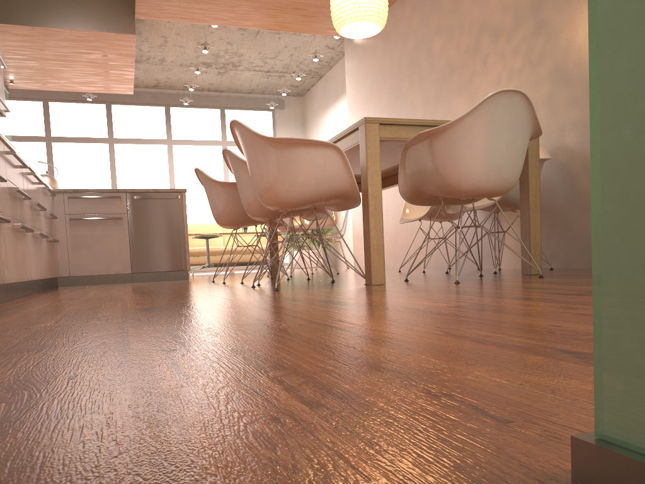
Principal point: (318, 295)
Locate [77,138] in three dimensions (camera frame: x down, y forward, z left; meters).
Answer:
(-2.77, 9.79, 4.24)

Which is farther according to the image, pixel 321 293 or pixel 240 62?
pixel 240 62

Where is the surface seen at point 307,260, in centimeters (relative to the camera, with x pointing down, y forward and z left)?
(-61, 961, 19)

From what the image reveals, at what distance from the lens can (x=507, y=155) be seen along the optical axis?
103 inches

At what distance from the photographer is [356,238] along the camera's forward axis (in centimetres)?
723

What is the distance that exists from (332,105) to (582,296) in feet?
28.6

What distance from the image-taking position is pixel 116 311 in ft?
6.10

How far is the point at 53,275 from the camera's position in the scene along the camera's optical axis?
474 cm

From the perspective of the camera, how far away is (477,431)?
43 centimetres

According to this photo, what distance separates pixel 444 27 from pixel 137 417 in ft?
17.5

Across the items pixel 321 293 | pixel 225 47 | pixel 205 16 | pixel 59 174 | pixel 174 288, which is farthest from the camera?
pixel 59 174

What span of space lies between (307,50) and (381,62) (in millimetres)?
2848

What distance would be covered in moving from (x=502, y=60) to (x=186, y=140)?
288 inches

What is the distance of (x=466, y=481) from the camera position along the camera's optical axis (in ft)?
1.11

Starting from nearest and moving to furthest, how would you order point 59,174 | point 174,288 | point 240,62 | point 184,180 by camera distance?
1. point 174,288
2. point 240,62
3. point 59,174
4. point 184,180

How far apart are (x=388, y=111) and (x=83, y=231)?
3431 mm

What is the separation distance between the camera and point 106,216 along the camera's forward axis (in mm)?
5249

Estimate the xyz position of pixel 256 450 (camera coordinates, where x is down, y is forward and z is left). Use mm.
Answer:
(115, 412, 46)

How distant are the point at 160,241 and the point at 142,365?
483 centimetres

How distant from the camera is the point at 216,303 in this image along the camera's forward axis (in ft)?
6.53

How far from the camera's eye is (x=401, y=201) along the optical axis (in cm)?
600

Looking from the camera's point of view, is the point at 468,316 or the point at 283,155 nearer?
the point at 468,316

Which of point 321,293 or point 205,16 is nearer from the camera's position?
point 321,293
